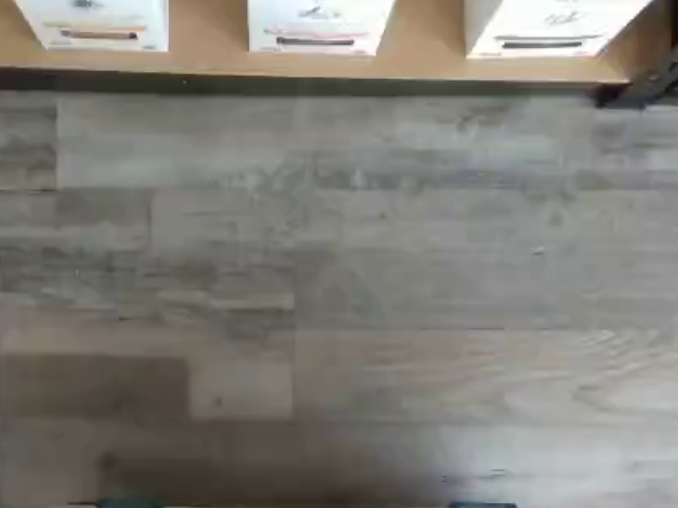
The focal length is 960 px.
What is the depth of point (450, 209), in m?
0.985
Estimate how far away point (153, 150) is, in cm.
99.5
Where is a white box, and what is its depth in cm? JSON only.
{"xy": [519, 15], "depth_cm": 79.6}
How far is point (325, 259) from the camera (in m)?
0.987
